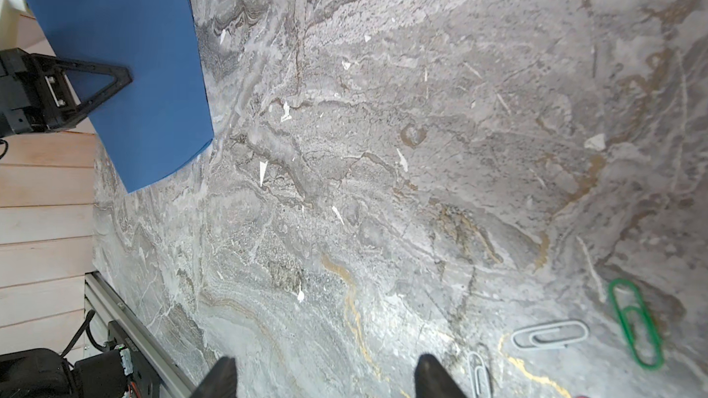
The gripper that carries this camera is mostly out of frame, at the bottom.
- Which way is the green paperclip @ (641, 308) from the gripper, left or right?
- Right.
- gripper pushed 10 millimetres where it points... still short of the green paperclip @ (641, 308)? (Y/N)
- Y.
